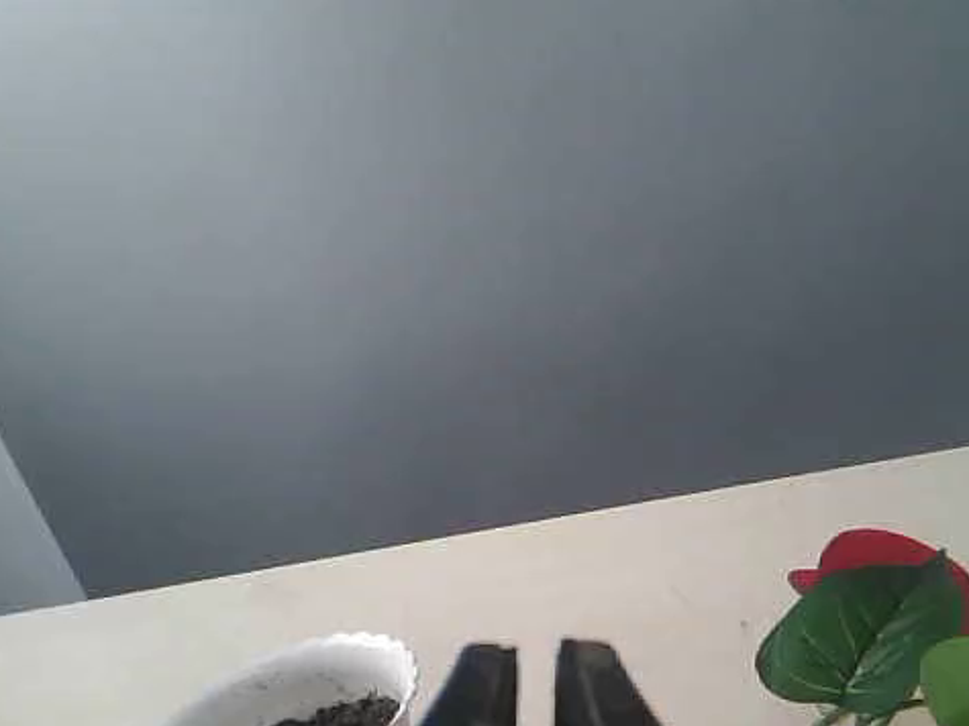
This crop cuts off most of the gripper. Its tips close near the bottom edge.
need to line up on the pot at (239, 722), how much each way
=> Just 13.6 centimetres left and 21.1 centimetres down.
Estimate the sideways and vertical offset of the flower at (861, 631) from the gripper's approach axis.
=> Shift 12.9 centimetres right and 13.4 centimetres down.
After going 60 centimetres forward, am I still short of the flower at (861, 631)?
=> No
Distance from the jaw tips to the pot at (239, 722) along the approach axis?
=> About 29.4 centimetres along the axis.
